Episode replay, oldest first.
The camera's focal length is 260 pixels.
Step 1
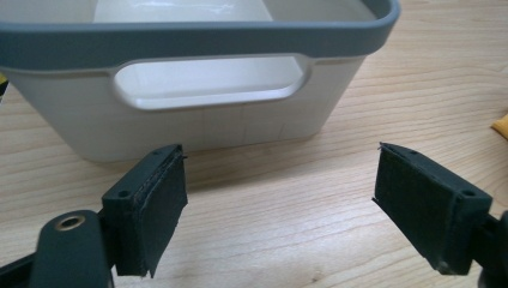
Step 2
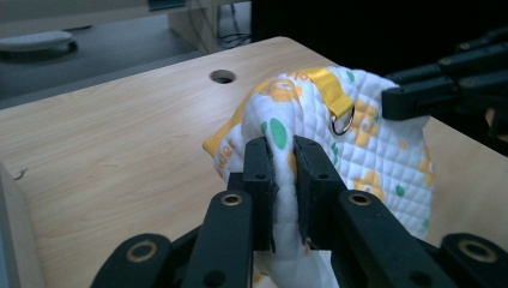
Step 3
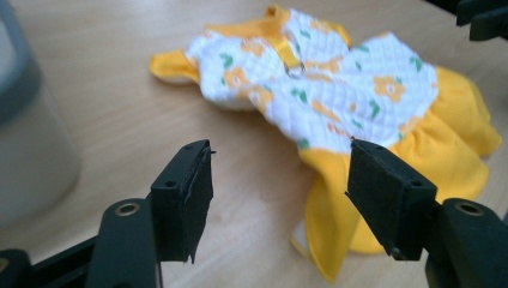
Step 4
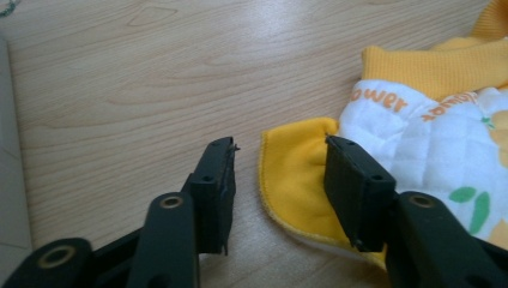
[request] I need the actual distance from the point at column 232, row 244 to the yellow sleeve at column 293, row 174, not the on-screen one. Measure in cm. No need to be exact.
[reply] 4 cm
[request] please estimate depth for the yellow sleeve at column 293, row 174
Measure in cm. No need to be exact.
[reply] 10 cm
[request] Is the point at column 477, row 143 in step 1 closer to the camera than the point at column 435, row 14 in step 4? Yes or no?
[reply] No
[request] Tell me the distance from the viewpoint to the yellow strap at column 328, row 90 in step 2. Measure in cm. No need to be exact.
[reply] 17 cm
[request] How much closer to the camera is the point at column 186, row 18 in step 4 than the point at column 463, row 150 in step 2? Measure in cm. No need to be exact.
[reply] 26 cm
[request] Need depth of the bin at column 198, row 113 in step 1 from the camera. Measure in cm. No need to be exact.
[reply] 13 cm
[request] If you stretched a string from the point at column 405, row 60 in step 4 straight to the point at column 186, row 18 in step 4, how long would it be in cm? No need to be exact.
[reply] 12 cm
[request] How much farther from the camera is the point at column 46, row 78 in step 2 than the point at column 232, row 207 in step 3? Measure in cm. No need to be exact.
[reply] 114 cm
